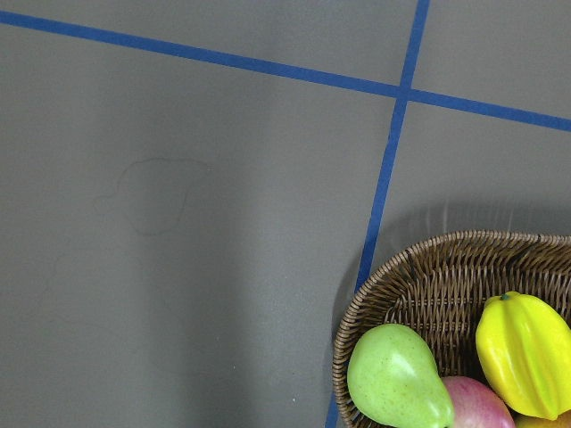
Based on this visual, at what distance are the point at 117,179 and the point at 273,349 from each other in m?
0.209

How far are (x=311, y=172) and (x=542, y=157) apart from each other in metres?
0.202

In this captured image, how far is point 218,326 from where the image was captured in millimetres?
380

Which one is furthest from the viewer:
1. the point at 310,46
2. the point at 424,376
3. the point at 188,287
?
the point at 188,287

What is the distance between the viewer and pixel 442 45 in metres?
0.348

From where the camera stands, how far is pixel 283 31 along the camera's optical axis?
1.142 feet

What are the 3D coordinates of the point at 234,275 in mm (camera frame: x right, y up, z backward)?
(-47, -57, -374)

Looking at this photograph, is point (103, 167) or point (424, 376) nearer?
point (424, 376)

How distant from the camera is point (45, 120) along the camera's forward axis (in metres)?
0.358

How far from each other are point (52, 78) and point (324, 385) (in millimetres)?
367

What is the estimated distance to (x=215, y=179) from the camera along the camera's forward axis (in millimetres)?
364

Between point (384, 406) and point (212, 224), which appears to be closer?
point (384, 406)

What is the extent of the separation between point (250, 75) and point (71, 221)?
0.674 ft

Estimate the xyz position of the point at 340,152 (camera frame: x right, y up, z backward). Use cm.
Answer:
(4.8, 5.3, -36.0)

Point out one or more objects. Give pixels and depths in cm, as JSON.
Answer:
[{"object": "green pear", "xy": [398, 379], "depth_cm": 30.5}, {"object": "yellow fruit", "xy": [525, 356], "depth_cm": 31.5}]

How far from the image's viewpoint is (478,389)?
325mm

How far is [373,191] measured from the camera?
1.195 feet

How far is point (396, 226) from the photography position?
36.8 centimetres
